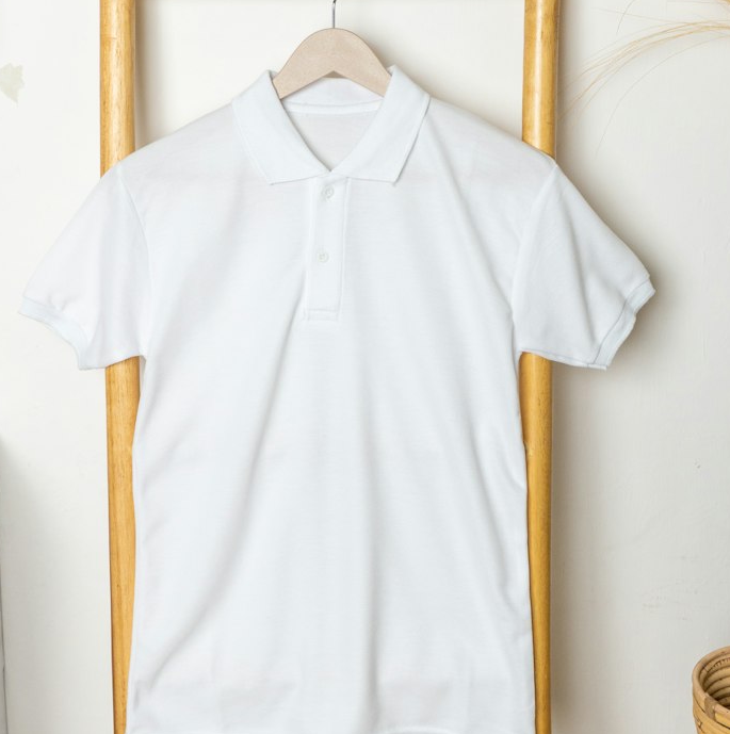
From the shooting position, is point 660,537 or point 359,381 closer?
point 359,381

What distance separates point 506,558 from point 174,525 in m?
0.33

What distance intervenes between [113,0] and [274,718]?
73 centimetres

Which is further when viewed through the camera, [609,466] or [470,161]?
[609,466]

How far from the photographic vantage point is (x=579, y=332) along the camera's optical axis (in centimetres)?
124

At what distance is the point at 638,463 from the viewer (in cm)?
145

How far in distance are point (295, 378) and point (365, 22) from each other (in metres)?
0.37

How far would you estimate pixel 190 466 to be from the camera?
1.25m

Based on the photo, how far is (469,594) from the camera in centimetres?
128

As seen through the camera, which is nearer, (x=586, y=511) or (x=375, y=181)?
(x=375, y=181)

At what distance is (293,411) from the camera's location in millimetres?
1233

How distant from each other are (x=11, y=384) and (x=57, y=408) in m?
0.06

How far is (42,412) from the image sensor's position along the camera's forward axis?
138 centimetres

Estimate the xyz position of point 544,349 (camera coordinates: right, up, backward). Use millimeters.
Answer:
(175, 17, -1246)

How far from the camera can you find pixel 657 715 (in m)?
1.53

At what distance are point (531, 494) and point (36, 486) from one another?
0.55 m

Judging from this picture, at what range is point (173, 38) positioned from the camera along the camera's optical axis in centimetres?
129

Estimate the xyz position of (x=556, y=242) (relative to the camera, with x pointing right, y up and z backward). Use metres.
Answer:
(0.18, 0.12, -1.22)

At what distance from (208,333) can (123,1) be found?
33 centimetres

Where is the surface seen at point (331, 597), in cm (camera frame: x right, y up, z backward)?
(-3, -23, -126)

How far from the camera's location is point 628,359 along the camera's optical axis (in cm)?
142
